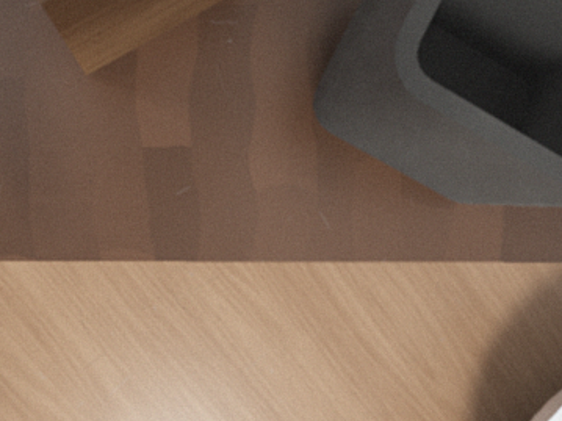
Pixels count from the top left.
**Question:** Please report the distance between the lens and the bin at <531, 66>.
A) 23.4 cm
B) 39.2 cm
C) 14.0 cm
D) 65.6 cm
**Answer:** A

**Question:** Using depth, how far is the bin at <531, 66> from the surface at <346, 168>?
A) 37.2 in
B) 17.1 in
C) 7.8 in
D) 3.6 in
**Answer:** D

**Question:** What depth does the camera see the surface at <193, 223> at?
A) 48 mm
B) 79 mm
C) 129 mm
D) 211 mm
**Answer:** D

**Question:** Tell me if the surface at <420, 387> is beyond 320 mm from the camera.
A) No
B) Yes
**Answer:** A

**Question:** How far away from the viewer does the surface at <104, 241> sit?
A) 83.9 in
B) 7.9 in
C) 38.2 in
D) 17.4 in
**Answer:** B

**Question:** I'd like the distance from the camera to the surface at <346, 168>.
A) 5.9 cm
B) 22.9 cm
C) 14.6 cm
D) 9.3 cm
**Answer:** B

